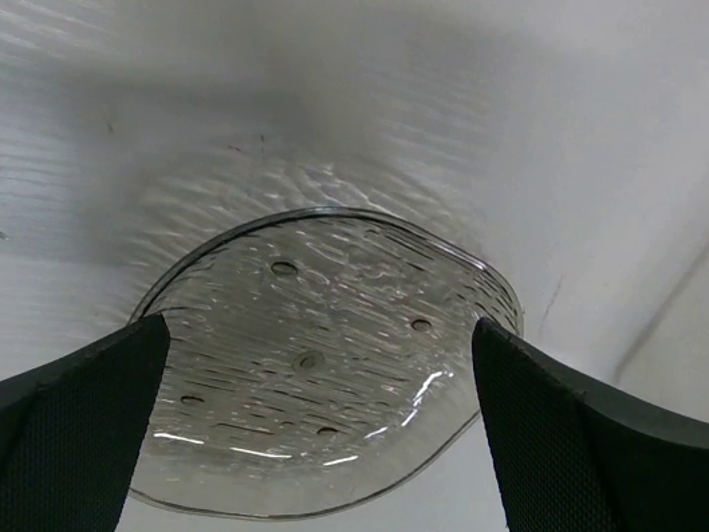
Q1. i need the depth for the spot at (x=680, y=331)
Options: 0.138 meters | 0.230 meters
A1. 0.230 meters

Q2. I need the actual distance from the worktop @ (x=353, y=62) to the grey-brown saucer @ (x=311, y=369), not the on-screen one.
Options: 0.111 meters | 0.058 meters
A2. 0.111 meters

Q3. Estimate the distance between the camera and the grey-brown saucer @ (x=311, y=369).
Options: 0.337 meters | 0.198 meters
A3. 0.198 meters

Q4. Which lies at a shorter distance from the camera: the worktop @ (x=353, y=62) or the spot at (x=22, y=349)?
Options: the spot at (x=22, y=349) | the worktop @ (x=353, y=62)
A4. the worktop @ (x=353, y=62)

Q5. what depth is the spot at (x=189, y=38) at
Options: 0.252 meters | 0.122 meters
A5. 0.122 meters

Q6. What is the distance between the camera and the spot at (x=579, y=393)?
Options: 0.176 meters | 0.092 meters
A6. 0.092 meters

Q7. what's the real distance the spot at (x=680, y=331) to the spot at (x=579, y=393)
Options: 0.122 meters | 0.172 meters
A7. 0.172 meters

